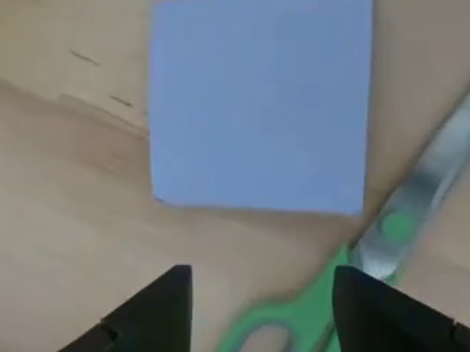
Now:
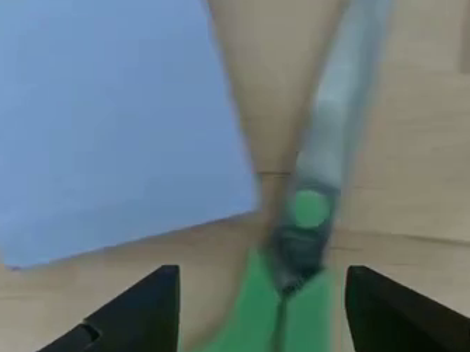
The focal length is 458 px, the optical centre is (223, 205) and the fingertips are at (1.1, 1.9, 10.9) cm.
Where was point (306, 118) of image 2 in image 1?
[419, 158]
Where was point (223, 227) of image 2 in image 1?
[331, 218]
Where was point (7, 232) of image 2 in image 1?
[169, 174]
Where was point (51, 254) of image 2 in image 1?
[189, 200]
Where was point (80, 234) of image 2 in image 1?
[221, 192]
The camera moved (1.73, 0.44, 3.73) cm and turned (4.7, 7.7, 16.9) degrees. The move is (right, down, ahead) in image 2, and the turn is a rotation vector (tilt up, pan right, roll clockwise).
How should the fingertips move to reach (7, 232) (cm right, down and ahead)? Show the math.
Same point in image 1: (169, 174)
Lens distortion: small
With the camera's turn undone = (169, 174) rotated by (-4.7, -7.7, -16.9) degrees = (105, 237)
Shift in x = 105 - 7 = 98 px
Pixels from centre = 105 - 223 = -118 px
Depth = (focal length * move right - pixels from centre * move ahead) / shift = (458 * 1.73 - (-118) * 3.73) / 98 = (792.34 - (-440.14)) / 98 = 1232.48 / 98 = 12.6 cm
Right of the camera = (x - centre x) * depth / focal length = (7 - 223) * 12.6 / 458 = -5.9 cm
Down from the camera = (y - centre y) * depth / focal length = (232 - 205) * 12.6 / 458 = 0.7 cm
Offset = (right, down, depth) - fingertips = (-5.9, 0.7, 12.6) - (1.1, 1.9, 10.9) = (-7.0, -1.2, 1.7) cm
Between the fingers? no
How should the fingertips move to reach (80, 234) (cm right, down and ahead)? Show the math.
Same point in image 1: (221, 192)
Lens distortion: small
With the camera's turn undone = (221, 192) rotated by (-4.7, -7.7, -16.9) degrees = (162, 239)
Shift in x = 162 - 80 = 82 px
Pixels from centre = 162 - 223 = -61 px
Depth = (focal length * move right - pixels from centre * move ahead) / shift = (458 * 1.73 - (-61) * 3.73) / 82 = (792.34 - (-227.53)) / 82 = 1019.87 / 82 = 12.4 cm
Right of the camera = (x - centre x) * depth / focal length = (80 - 223) * 12.4 / 458 = -3.9 cm
Down from the camera = (y - centre y) * depth / focal length = (234 - 205) * 12.4 / 458 = 0.8 cm
Offset = (right, down, depth) - fingertips = (-3.9, 0.8, 12.4) - (1.1, 1.9, 10.9) = (-5.0, -1.1, 1.5) cm
Between the fingers? no
